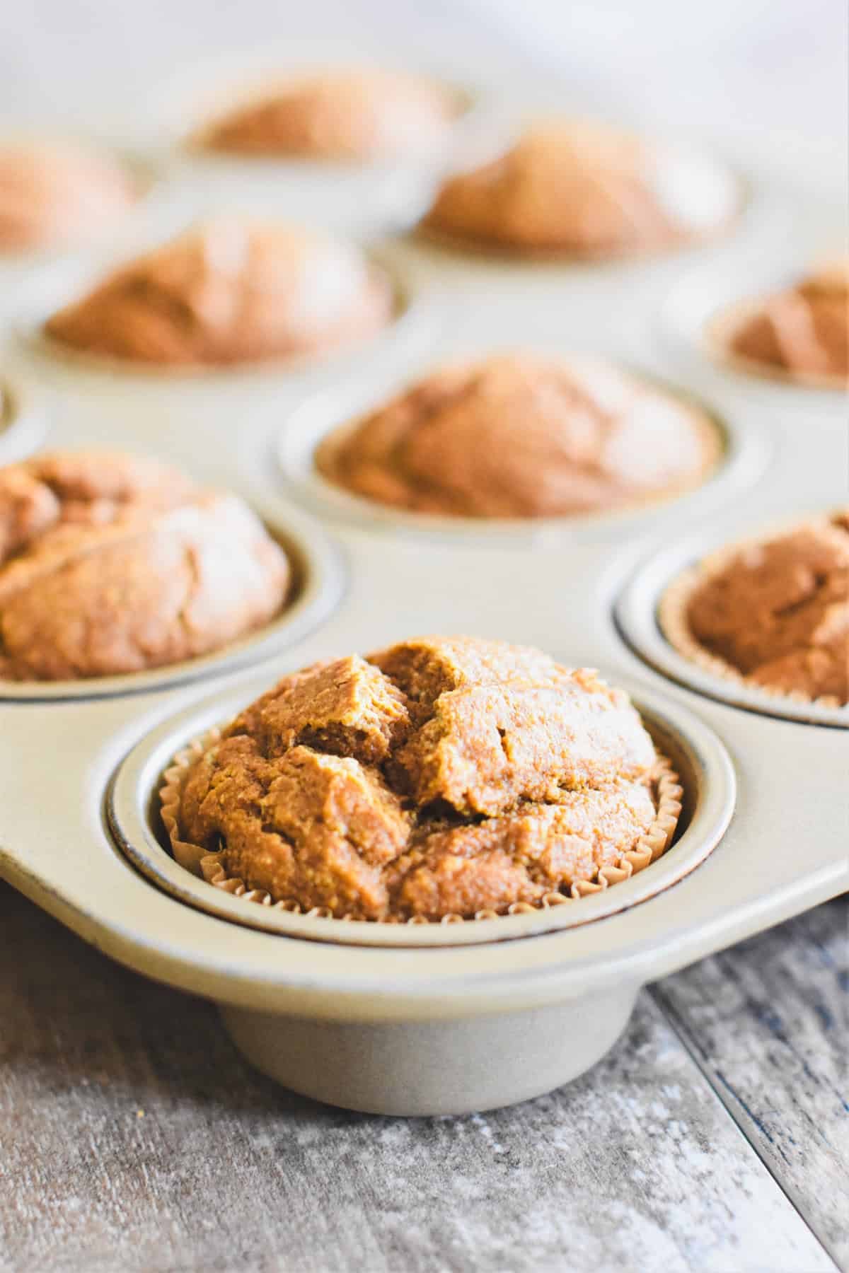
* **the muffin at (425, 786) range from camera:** 250 millimeters
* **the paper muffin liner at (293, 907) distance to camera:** 244 millimeters
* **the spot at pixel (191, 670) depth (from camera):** 292 millimeters
